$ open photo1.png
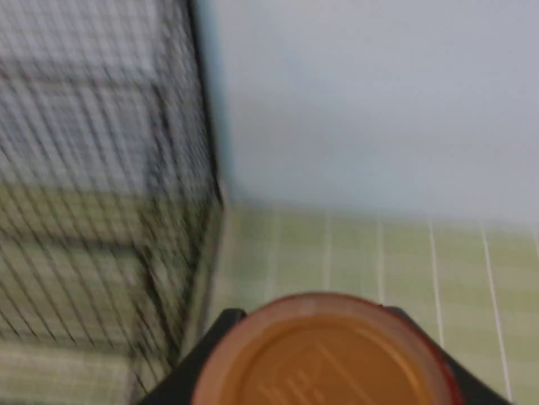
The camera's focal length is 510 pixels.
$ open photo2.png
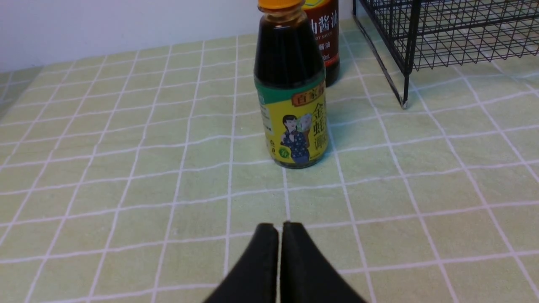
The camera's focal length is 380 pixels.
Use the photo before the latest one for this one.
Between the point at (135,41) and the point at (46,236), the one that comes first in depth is the point at (135,41).
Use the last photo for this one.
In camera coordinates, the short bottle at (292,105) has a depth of 11.6 in.
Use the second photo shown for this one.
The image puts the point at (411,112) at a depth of 15.1 in.
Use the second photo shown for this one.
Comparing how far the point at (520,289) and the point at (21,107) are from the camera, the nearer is the point at (520,289).
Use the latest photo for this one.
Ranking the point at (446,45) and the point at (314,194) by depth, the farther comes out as the point at (446,45).
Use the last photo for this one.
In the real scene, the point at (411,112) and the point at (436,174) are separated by 3.4 in, point to point.
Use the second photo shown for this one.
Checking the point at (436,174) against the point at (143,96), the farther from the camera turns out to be the point at (143,96).
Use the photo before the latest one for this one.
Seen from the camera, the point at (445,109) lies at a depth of 15.3 in.
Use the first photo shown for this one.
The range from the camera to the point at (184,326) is 15.3 in.
